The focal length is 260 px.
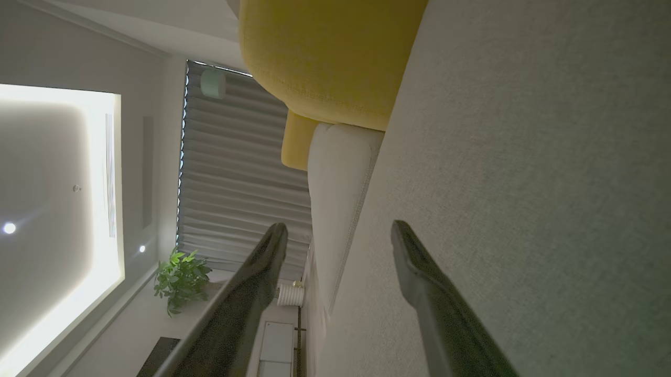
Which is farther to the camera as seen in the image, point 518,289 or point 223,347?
point 518,289

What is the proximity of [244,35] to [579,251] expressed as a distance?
1.933 feet

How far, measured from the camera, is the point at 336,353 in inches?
16.29

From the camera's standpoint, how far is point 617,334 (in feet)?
0.326

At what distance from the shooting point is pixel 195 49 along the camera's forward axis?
2289mm

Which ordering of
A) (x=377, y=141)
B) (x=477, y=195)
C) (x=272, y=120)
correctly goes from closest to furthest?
1. (x=477, y=195)
2. (x=377, y=141)
3. (x=272, y=120)

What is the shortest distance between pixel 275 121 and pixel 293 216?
1.464 m

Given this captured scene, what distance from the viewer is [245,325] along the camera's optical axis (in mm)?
69

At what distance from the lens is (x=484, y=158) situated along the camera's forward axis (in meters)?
0.183

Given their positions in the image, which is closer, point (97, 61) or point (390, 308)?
point (390, 308)

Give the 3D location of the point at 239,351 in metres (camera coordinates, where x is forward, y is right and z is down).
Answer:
(0.064, -0.024, 0.036)

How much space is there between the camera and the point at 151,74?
303.3 cm

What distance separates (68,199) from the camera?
2.331 meters

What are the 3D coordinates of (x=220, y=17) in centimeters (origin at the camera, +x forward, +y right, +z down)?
(154.9, -70.8, -118.7)

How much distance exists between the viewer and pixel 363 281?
35.8 cm

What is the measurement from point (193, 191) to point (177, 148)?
65.2 cm

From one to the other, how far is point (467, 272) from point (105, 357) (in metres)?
3.711

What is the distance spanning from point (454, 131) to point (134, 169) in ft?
12.940

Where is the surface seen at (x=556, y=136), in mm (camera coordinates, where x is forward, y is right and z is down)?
(136, 120, -40)

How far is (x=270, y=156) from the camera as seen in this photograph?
149.83 inches

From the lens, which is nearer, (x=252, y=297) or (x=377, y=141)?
(x=252, y=297)

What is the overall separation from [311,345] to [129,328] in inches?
84.91

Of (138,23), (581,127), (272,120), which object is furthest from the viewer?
(272,120)
